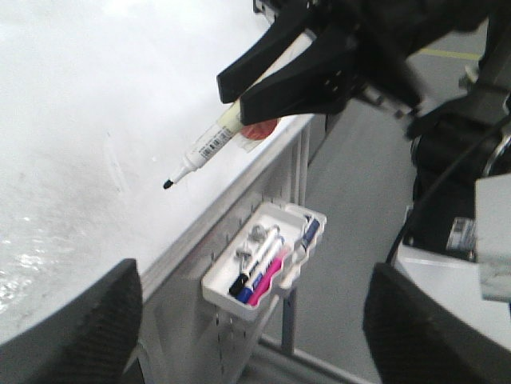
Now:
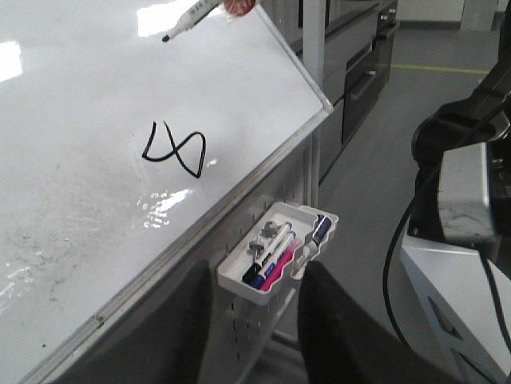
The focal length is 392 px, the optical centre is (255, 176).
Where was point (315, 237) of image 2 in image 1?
[303, 240]
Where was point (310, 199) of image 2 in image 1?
[298, 196]
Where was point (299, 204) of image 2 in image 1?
[286, 202]
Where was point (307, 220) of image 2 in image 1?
[296, 223]
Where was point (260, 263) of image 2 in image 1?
[247, 273]
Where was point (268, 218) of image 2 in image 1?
[255, 221]
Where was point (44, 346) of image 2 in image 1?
out of view
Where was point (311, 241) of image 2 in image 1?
[300, 246]
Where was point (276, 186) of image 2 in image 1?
[264, 183]
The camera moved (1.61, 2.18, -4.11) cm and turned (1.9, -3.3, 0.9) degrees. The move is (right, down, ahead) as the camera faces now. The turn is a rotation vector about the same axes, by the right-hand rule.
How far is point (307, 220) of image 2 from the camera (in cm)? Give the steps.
In image 1: (296, 223)
Lens distortion: small
With the camera's turn undone = (296, 223) rotated by (-1.9, 3.3, -0.9) degrees = (320, 236)
Shift in y = 236 - 220 = 16 px
Pixels from centre = 236 - 176 = 60 px
Depth = (focal length * move down - pixels from centre * move ahead) / shift = (392 * 2.18 - 60 * (-4.11)) / 16 = (854.56 - (-246.6)) / 16 = 1101.16 / 16 = 68.8 cm
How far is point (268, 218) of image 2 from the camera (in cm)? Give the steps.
In image 1: (255, 221)
Lens distortion: small
With the camera's turn undone = (255, 221) rotated by (-1.9, 3.3, -0.9) degrees = (278, 234)
Shift in y = 234 - 218 = 16 px
Pixels from centre = 234 - 176 = 58 px
Depth = (focal length * move down - pixels from centre * move ahead) / shift = (392 * 2.18 - 58 * (-4.11)) / 16 = (854.56 - (-238.38)) / 16 = 1092.94 / 16 = 68.3 cm
